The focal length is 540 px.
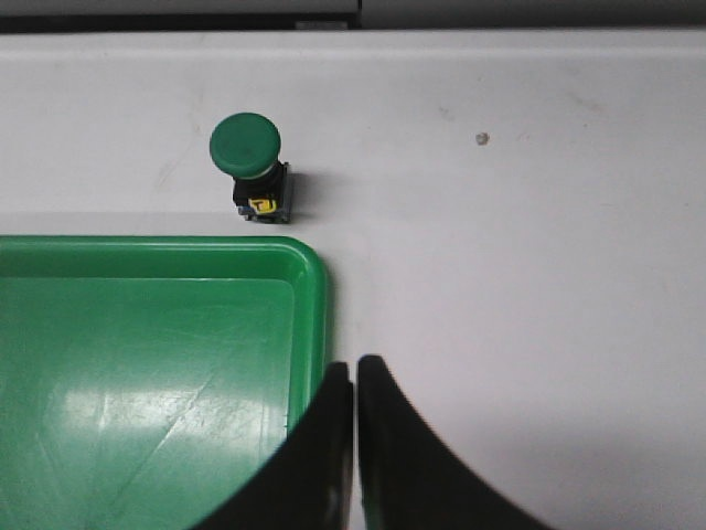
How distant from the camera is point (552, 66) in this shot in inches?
15.40

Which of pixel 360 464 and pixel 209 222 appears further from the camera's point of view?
pixel 209 222

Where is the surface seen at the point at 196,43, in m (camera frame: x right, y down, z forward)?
(-0.115, -0.157, 0.412)

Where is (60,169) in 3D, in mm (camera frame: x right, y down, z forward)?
(-200, -57, 379)

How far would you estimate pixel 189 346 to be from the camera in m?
0.334

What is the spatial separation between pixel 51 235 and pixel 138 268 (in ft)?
0.177

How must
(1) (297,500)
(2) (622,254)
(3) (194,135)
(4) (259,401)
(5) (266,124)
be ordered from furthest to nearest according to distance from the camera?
1. (3) (194,135)
2. (2) (622,254)
3. (4) (259,401)
4. (5) (266,124)
5. (1) (297,500)

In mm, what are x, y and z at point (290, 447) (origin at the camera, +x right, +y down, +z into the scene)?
(-9, 29, 80)

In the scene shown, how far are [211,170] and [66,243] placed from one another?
3.97 inches

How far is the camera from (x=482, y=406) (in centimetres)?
31.6

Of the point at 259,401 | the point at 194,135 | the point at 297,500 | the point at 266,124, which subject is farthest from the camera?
the point at 194,135

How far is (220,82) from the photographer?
0.400m

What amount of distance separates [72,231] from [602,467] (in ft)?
1.162

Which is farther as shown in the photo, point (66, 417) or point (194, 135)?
point (194, 135)

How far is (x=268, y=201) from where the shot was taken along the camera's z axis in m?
0.322

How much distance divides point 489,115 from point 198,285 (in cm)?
22.9

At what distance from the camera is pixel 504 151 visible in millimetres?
370

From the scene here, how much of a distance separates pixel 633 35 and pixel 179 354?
1.259 ft

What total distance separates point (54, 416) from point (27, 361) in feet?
0.131

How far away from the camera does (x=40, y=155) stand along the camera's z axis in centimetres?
38.4

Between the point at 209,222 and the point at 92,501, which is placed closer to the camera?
the point at 92,501

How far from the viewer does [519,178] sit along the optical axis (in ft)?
1.191

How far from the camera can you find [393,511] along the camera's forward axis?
0.064 meters
